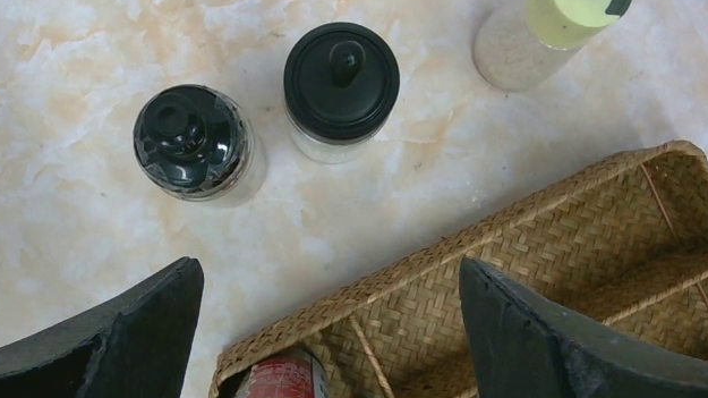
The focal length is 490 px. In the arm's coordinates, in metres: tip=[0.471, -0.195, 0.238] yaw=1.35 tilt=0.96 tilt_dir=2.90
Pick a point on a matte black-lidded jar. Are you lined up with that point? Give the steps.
Matte black-lidded jar: at (342, 74)
Spot straight below the gripper: (319, 260)
Offset right in the picture: about 0.009 m
Offset up in the picture: about 0.089 m
Picture right, in the arm's axes = (cos(yaw), sin(yaw)) = (cos(1.35), sin(1.35)) = (0.219, 0.976)
Picture up, in the arm's axes = (-sin(yaw), cos(yaw)) = (-0.976, 0.219)
Move = offset right * picture right + offset up * picture up = 0.009 * (0.219, 0.976) + 0.089 * (-0.976, 0.219) = (-0.085, 0.028) m
Target = tip + move = (0.471, -0.195) + (-0.085, 0.028) = (0.386, -0.167) m
Length of the move = sqrt((-0.085)^2 + 0.028^2) = 0.089 m
Lined up (within 0.02 m)? 0.089 >= 0.02, so no
